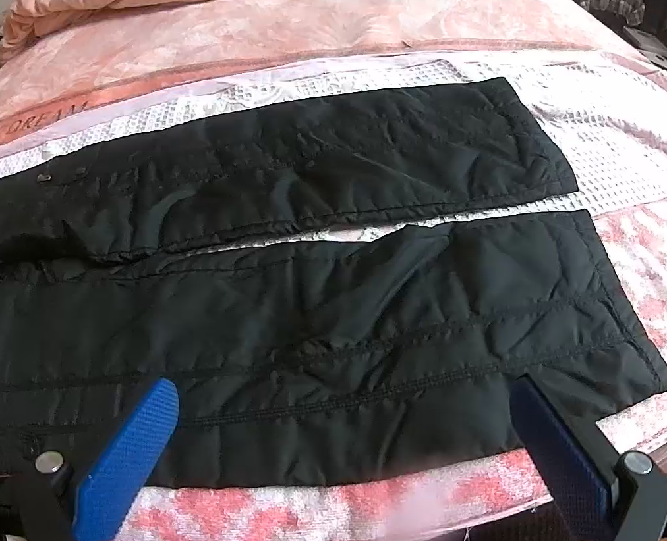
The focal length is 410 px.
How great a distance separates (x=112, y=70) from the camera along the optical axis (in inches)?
24.31

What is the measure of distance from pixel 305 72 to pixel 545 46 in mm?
433

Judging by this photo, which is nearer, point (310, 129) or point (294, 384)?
point (294, 384)

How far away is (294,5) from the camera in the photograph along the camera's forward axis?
2.264ft

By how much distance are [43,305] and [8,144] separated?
0.425m

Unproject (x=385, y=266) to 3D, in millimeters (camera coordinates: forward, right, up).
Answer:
(336, 44, 3)

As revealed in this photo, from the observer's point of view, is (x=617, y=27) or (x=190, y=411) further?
(x=617, y=27)

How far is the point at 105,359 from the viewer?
1.031 feet

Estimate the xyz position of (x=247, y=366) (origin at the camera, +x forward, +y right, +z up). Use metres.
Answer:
(0.308, -0.068, -0.076)

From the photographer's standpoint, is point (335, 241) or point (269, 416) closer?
point (269, 416)

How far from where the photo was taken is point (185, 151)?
436 mm

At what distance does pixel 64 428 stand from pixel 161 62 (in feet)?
1.985

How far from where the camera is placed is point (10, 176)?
0.473 metres

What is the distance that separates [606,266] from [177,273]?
40.2 cm

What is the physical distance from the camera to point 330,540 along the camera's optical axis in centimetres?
23.1

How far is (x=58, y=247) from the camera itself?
0.358 meters

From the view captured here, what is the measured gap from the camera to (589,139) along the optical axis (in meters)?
0.424

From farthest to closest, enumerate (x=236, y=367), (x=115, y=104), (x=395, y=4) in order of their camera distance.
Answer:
1. (x=395, y=4)
2. (x=115, y=104)
3. (x=236, y=367)

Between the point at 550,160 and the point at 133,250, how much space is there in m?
0.444

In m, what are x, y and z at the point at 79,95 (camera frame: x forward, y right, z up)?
(0.580, -0.466, 0.317)

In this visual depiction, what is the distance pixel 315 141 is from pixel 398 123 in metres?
0.097

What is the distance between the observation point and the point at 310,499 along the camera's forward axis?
0.248 m

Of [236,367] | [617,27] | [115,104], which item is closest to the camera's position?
[236,367]
